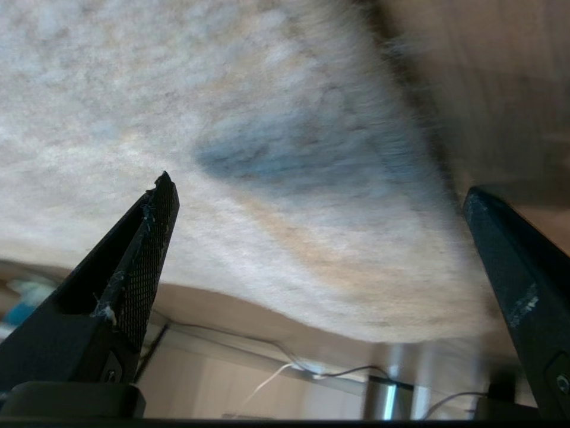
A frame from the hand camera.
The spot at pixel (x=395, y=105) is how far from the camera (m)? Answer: 0.10
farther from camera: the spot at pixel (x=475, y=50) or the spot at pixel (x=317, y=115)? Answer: spot at pixel (x=317, y=115)
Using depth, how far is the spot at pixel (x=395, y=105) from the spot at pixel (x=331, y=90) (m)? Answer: 0.02
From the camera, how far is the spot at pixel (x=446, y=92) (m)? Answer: 0.10
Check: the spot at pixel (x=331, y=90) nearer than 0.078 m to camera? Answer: No
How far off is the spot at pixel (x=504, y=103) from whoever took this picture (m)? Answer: 0.09
